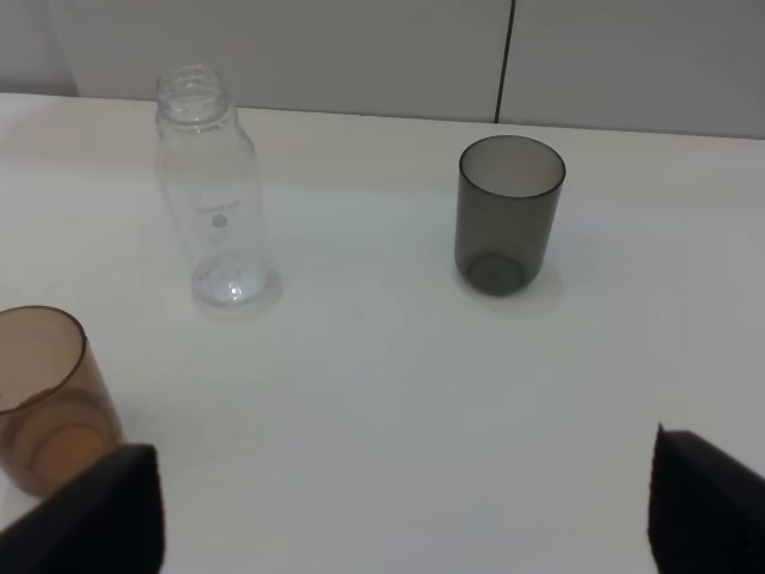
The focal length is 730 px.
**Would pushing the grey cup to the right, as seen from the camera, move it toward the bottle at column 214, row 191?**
no

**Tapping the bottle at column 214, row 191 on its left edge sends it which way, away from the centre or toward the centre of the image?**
toward the centre

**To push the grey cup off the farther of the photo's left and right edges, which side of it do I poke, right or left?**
right

